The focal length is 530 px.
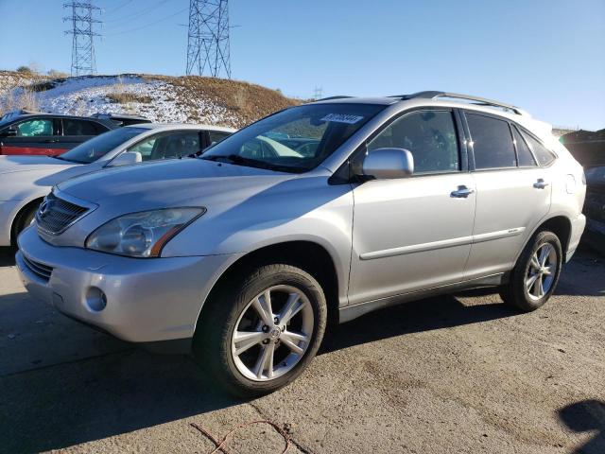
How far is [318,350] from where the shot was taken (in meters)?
3.57

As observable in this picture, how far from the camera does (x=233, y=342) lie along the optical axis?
285 cm

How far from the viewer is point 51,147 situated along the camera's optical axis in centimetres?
887

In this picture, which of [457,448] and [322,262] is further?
[322,262]

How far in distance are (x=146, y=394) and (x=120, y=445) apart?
1.55 feet

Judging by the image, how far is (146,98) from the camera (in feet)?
108

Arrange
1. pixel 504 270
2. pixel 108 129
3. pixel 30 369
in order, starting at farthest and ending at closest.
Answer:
pixel 108 129, pixel 504 270, pixel 30 369

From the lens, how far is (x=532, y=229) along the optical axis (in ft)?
14.6

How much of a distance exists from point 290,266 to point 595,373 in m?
2.35

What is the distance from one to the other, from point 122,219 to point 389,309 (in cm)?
269

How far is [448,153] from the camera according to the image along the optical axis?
3.92m

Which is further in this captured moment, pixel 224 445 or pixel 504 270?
pixel 504 270

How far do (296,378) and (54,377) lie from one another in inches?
56.3

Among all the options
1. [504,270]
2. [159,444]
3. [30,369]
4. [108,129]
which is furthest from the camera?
[108,129]

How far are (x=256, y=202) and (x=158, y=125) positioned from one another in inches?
163

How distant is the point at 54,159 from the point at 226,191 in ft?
13.6

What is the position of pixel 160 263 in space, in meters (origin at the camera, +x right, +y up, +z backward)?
(-0.70, -0.18, -2.58)

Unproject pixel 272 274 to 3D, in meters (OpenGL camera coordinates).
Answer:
(-0.16, -0.26, -2.90)

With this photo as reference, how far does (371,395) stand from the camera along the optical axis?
3.15 metres

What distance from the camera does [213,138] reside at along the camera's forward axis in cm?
672

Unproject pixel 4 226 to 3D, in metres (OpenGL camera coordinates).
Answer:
(-2.96, 0.00, -5.25)

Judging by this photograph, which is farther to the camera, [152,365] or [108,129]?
[108,129]

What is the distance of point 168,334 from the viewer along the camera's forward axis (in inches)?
105
